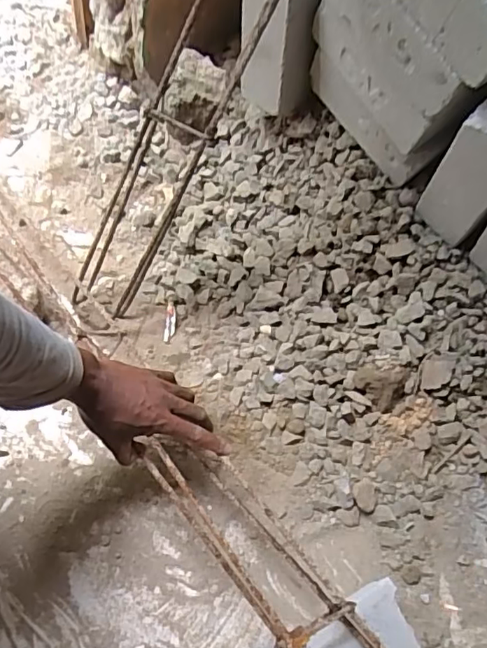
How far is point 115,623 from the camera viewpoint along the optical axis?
580 mm

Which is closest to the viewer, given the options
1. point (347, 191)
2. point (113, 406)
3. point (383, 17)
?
point (113, 406)

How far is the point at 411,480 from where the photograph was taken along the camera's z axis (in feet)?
2.310

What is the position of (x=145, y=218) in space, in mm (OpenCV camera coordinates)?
(-155, -160, 875)

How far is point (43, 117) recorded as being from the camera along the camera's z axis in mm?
992

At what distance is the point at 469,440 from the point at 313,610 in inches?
11.73

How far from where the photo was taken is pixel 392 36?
2.036ft

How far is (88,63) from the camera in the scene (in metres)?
1.037

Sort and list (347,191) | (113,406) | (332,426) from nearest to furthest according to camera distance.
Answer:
(113,406) < (332,426) < (347,191)

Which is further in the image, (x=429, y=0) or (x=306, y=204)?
(x=306, y=204)

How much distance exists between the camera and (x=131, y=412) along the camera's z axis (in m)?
0.561

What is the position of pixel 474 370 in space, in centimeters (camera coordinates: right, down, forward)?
(29.5, 6.5, 73.9)

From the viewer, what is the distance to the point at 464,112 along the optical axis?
0.633 m

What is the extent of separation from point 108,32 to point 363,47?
485 mm

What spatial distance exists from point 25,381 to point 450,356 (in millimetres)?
537

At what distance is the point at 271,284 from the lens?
81.2 cm

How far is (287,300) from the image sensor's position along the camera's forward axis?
31.49 inches

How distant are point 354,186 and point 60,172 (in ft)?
1.534

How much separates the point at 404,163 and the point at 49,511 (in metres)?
0.629

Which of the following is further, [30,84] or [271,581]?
[30,84]

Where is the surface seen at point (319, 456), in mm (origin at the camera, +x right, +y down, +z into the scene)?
(97, 174, 708)

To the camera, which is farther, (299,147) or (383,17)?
(299,147)

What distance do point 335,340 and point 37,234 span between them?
0.469 metres
